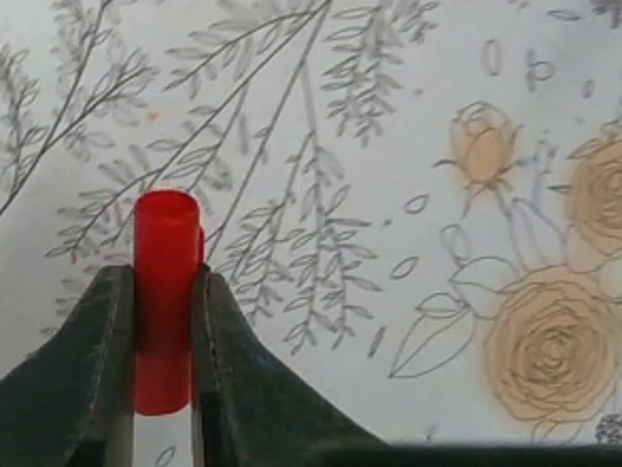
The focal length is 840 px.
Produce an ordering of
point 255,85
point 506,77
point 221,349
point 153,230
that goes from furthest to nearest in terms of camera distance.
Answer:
point 506,77
point 255,85
point 153,230
point 221,349

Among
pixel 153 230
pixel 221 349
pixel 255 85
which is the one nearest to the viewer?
pixel 221 349

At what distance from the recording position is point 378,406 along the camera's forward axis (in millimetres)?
209

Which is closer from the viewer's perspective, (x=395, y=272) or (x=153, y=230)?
(x=153, y=230)

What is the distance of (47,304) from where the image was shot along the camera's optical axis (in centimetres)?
17.8

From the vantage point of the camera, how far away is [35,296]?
0.176 metres

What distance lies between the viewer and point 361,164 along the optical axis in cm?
19.9

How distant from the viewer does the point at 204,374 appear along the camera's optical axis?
9.8cm

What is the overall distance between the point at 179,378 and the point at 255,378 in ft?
0.182

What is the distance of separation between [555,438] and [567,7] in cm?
10.9

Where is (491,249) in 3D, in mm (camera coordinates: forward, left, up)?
(214, -43, -4)

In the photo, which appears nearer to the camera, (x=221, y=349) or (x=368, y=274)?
(x=221, y=349)

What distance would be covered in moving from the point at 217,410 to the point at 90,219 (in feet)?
0.336

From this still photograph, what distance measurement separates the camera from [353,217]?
0.200 m

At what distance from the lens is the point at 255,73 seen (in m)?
0.187

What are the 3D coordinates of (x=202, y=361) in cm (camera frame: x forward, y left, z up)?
(10.2, 1.3, -1.6)

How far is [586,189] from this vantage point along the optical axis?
22.1cm

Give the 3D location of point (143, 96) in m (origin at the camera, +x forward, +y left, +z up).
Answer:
(0.179, 0.037, 0.030)

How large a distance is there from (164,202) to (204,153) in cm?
5.3

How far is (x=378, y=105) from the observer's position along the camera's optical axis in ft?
0.651

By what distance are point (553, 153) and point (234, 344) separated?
0.439 ft

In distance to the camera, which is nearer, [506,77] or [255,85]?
[255,85]

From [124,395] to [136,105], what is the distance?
8.7cm
